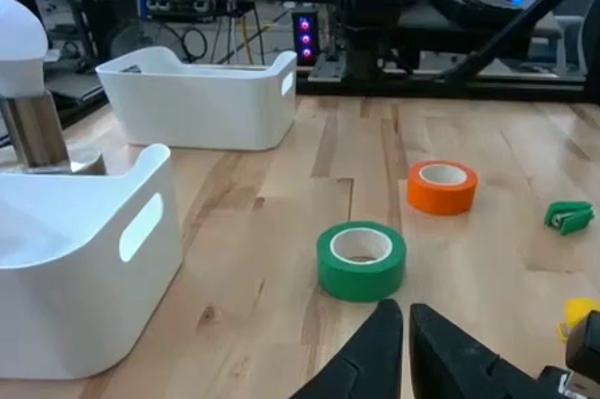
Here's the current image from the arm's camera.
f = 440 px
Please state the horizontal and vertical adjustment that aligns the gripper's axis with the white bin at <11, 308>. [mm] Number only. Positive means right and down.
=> [-169, 37]
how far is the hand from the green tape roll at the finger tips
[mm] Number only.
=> 208
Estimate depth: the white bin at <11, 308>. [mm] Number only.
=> 192
